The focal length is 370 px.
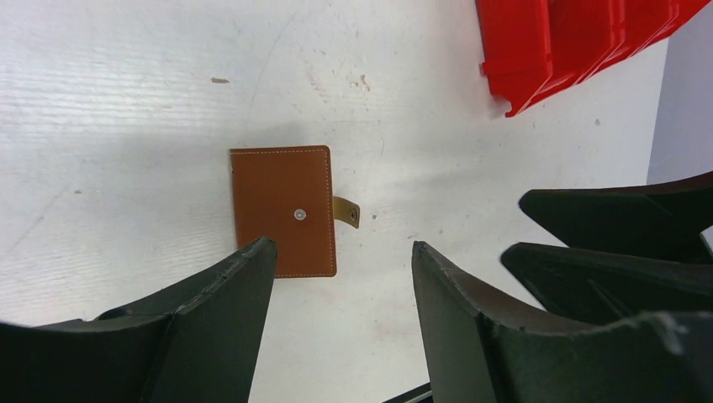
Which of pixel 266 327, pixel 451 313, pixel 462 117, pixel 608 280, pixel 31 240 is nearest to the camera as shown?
pixel 451 313

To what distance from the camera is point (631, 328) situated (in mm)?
35

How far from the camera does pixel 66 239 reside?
0.804 ft

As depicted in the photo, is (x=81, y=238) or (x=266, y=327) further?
(x=266, y=327)

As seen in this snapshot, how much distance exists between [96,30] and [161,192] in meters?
0.112

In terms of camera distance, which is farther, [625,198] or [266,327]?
[266,327]

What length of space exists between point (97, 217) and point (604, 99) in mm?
637

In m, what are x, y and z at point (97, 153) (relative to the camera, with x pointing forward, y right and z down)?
(0.245, -0.175, -0.036)

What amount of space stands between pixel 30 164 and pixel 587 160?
63.4 centimetres

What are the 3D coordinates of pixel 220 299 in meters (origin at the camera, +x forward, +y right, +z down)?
(0.092, -0.034, 0.024)

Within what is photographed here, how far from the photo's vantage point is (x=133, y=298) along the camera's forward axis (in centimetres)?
27.2

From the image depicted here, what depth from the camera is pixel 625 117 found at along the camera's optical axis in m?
0.568

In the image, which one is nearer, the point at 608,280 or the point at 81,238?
the point at 608,280

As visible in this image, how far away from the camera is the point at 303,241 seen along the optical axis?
0.285m

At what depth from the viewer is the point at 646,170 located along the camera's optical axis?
63.4 cm

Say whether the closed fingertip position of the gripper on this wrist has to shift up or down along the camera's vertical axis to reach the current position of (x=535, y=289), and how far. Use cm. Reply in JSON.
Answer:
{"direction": "down", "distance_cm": 2.2}

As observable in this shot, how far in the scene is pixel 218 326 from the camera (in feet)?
0.298

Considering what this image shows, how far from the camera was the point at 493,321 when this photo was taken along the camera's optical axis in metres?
0.069

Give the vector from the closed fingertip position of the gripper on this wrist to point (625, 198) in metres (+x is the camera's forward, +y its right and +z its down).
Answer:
(0.050, 0.155, -0.021)

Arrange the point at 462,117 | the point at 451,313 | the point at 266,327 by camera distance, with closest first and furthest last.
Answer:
the point at 451,313
the point at 266,327
the point at 462,117

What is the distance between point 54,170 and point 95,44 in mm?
86

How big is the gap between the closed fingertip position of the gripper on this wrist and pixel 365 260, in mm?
225

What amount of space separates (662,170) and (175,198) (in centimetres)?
77.6

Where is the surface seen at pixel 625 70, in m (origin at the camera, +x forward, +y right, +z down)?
(0.543, 0.409, -0.206)

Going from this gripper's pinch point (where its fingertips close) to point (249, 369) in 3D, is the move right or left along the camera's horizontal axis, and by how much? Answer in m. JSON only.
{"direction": "left", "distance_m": 0.029}

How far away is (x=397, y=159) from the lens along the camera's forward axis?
0.367 metres

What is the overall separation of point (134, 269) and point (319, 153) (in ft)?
0.533
